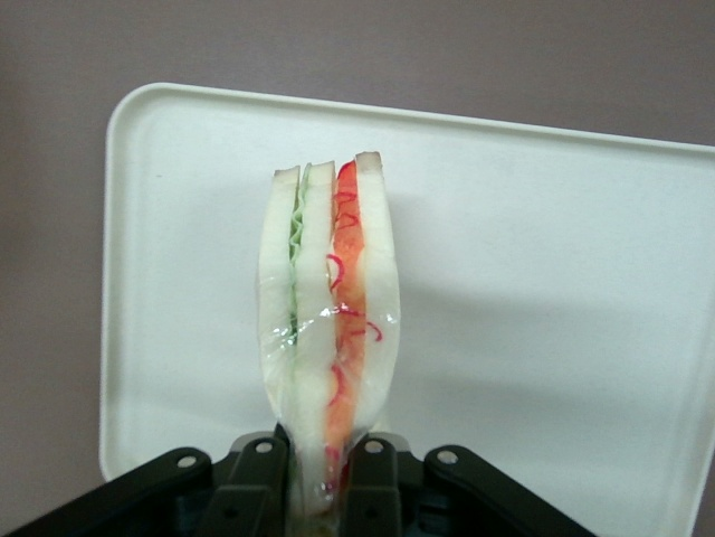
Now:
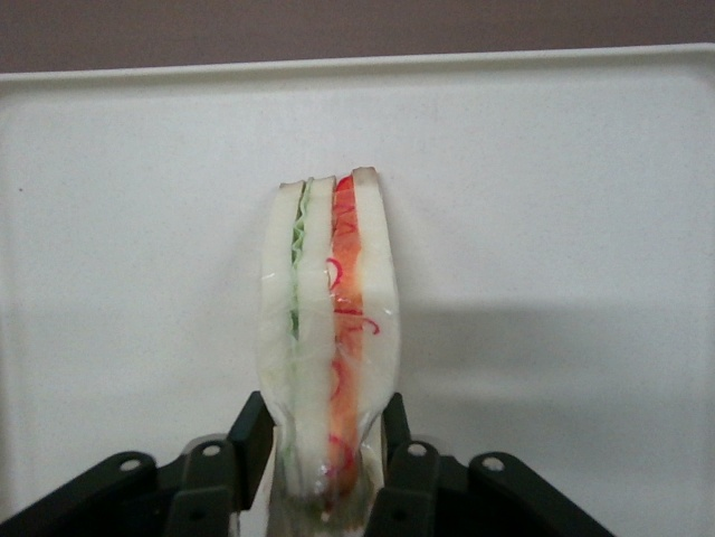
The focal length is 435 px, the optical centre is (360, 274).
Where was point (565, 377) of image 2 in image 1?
[573, 388]
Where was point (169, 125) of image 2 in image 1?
[290, 142]
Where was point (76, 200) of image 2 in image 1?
[203, 192]
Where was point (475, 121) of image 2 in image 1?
[539, 178]
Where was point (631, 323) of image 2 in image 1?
[631, 355]
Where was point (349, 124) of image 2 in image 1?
[438, 165]
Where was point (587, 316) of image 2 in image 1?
[598, 344]
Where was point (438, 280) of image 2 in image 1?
[488, 299]
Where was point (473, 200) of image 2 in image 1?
[526, 241]
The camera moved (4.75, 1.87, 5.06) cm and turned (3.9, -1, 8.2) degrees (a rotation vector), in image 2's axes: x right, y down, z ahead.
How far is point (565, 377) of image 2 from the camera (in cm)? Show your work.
Match in image 1: (573, 388)
Lens distortion: small
Corrected for the turn = (573, 388) rotated by (-3.9, 1, -8.2) degrees = (603, 388)
Disparity in x = 603 − 565 = 38 px
Pixels from centre = 603 − 360 = 243 px
Depth = (focal length × move right − pixels from centre × move ahead) / disparity = (435 × 4.75 − 243 × 5.06) / 38 = (2066.25 − 1229.58) / 38 = 836.67 / 38 = 22.0 cm
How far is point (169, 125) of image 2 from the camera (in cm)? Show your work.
Match in image 1: (290, 142)
Lens distortion: small
Corrected for the turn = (290, 142) rotated by (-3.9, 1, -8.2) degrees = (283, 184)
Disparity in x = 283 − 169 = 114 px
Pixels from centre = 283 − 360 = -77 px
Depth = (focal length × move right − pixels from centre × move ahead) / disparity = (435 × 4.75 − (-77) × 5.06) / 114 = (2066.25 − (-389.62)) / 114 = 2455.87 / 114 = 21.5 cm
